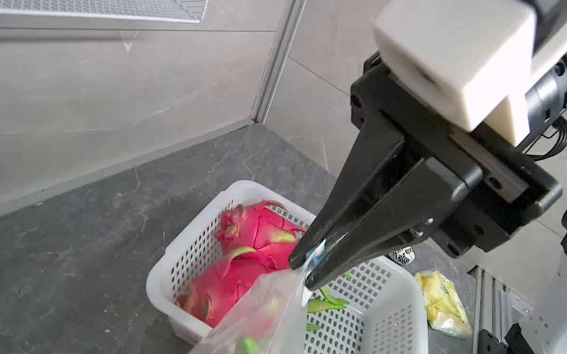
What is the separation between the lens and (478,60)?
0.068 m

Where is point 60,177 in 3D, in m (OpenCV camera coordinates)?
(-0.371, 0.003, 0.551)

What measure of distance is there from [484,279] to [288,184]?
0.553 meters

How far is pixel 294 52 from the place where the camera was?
3.005ft

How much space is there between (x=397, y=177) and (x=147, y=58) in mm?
553

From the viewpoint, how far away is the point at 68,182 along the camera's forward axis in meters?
0.549

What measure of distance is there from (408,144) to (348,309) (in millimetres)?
465

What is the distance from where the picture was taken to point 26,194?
20.09 inches

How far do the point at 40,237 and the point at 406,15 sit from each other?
0.541 m

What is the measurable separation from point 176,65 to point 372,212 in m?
0.604

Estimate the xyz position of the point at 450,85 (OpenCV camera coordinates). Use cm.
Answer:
(3.6, -1.8, 7.0)

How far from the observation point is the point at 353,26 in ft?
2.674

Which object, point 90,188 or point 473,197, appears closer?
point 473,197

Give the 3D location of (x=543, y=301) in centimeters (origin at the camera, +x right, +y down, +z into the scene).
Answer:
(35.4, 15.9, 40.9)

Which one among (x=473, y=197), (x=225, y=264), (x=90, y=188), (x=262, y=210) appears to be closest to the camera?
(x=473, y=197)

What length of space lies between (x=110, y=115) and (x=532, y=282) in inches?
40.73

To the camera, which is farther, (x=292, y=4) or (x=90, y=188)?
(x=292, y=4)

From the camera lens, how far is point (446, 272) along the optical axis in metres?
0.743

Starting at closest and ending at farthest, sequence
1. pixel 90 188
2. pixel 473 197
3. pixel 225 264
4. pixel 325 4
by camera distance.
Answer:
pixel 473 197 → pixel 225 264 → pixel 90 188 → pixel 325 4

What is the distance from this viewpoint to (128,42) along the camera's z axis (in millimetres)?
538

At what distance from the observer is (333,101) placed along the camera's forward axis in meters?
0.905

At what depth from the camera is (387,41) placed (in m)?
0.078
